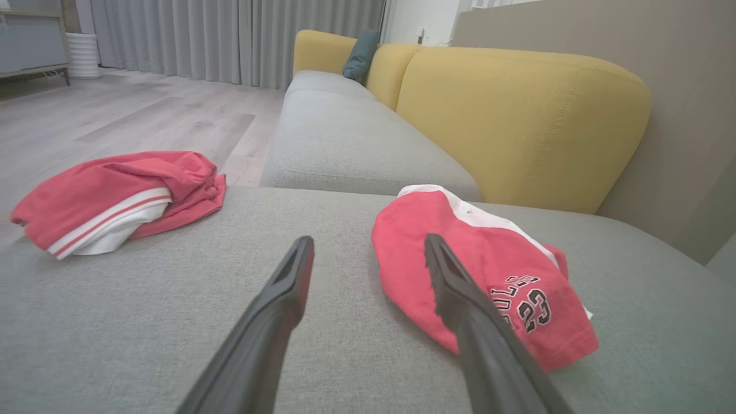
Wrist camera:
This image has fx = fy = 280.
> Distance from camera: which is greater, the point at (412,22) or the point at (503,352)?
The point at (412,22).
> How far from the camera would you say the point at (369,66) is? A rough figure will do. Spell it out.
Two hundred twenty-six centimetres.
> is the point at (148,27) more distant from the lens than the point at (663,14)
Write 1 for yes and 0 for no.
1
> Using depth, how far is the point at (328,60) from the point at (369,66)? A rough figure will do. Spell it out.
Fifty-one centimetres.
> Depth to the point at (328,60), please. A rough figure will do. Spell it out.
Two hundred fifty-five centimetres.
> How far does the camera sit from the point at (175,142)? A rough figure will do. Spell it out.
One hundred forty-nine centimetres.
